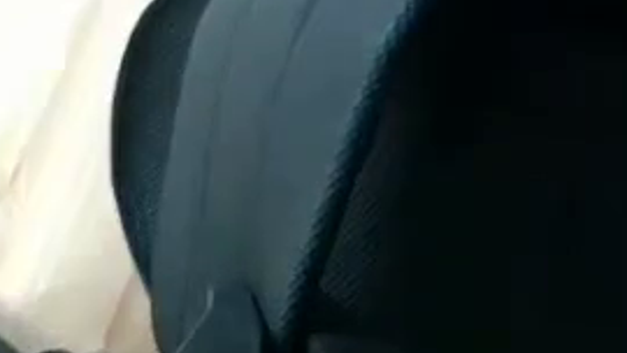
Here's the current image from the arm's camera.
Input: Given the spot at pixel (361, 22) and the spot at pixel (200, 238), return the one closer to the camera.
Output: The spot at pixel (361, 22).
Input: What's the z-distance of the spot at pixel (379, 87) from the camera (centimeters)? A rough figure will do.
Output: 9 centimetres.
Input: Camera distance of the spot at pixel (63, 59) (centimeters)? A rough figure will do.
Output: 26 centimetres.
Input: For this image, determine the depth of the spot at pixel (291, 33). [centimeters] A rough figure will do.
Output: 11 centimetres.
